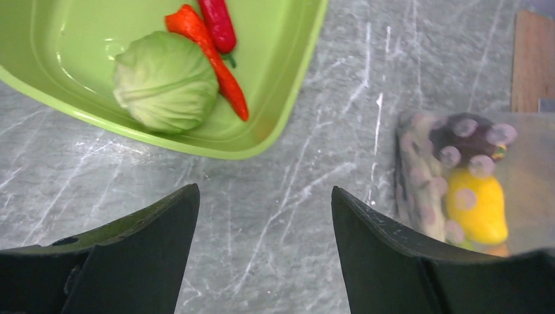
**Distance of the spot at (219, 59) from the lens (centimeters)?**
Maybe 32.8 centimeters.

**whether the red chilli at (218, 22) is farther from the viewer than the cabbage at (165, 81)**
Yes

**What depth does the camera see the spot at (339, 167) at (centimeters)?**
The depth is 42.5 centimeters.

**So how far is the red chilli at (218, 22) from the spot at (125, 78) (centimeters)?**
The distance is about 12.9 centimeters.

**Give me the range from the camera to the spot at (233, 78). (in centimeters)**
It's roughly 34.0 centimeters from the lens.

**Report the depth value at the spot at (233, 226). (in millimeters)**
Around 368 millimeters.

